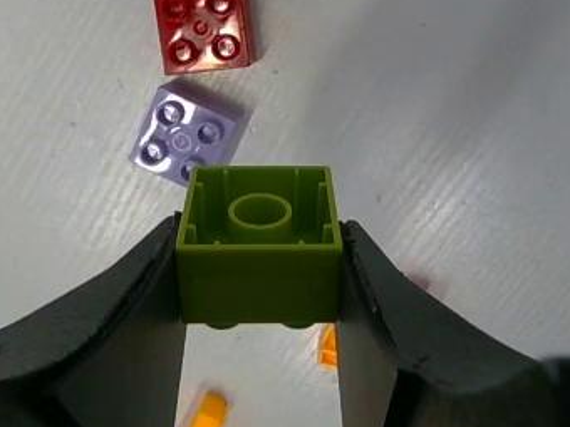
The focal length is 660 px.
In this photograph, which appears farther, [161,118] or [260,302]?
[161,118]

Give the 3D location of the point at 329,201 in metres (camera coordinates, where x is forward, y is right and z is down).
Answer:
(0.138, 0.009, -0.003)

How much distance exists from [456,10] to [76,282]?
191 mm

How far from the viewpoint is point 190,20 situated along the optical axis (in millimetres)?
229

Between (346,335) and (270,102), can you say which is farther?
(270,102)

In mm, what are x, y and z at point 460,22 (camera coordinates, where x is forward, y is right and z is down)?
(239, 65, -71)

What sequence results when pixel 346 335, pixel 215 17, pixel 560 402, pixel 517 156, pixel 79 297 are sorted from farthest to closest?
pixel 517 156
pixel 215 17
pixel 346 335
pixel 79 297
pixel 560 402

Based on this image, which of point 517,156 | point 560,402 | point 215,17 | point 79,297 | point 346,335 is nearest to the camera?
point 560,402

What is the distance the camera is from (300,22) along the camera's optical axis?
0.243 meters

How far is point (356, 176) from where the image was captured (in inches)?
10.23

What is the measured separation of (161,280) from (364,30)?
6.32 inches

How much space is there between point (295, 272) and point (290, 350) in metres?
0.165

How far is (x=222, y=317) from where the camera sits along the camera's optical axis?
13.4 cm

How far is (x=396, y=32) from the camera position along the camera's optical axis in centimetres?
24.1

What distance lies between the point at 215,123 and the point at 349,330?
139mm

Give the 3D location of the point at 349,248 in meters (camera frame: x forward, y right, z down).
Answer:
(0.125, 0.012, 0.006)

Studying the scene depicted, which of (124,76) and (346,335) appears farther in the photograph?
(124,76)

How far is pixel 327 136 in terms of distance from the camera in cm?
25.6

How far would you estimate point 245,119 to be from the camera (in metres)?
0.256

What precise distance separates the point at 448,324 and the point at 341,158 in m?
0.173

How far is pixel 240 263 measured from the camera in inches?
4.96

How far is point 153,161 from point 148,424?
0.148 meters

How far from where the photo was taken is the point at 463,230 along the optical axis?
0.263 meters
